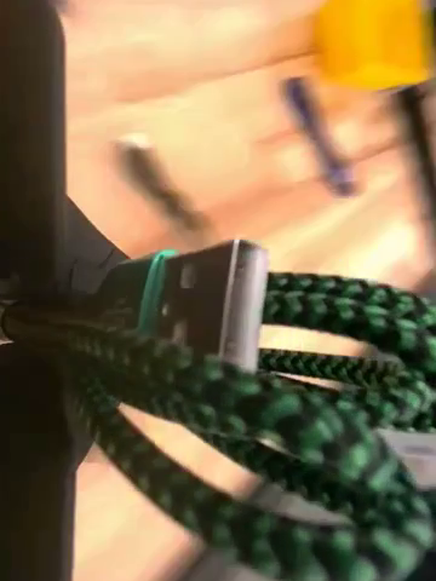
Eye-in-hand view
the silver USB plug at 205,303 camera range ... 61mm
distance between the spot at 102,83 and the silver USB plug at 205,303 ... 320mm
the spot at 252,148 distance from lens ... 417mm
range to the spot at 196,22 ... 373mm
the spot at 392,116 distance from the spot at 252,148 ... 318mm
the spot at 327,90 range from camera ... 498mm
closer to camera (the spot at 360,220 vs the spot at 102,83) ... the spot at 102,83
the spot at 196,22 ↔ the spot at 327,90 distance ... 206mm
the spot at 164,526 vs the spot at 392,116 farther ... the spot at 392,116
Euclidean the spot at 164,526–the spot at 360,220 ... 433mm
